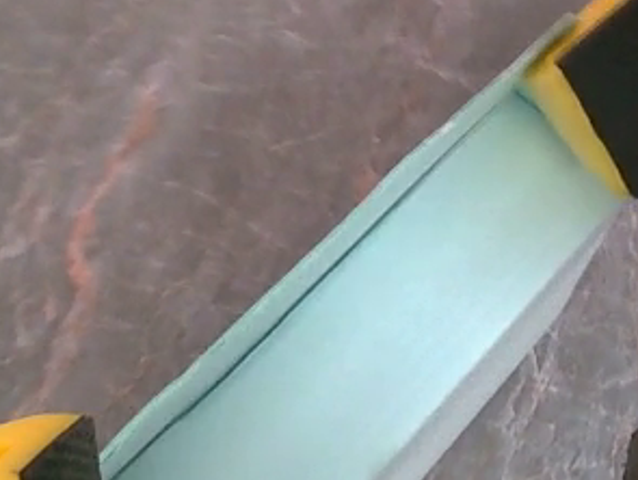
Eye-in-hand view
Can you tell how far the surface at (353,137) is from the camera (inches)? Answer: about 13.2in
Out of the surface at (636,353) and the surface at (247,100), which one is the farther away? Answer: the surface at (247,100)
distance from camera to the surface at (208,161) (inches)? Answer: about 13.3in
